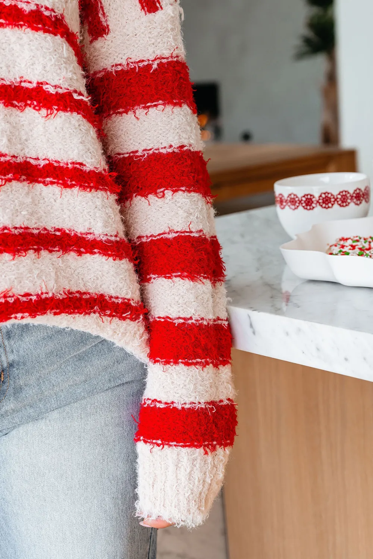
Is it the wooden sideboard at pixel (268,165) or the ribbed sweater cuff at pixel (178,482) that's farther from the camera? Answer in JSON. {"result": "wooden sideboard"}
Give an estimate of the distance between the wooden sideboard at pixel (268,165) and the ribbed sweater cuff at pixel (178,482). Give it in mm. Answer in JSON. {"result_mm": 2899}
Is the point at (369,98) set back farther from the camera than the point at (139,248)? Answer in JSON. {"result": true}
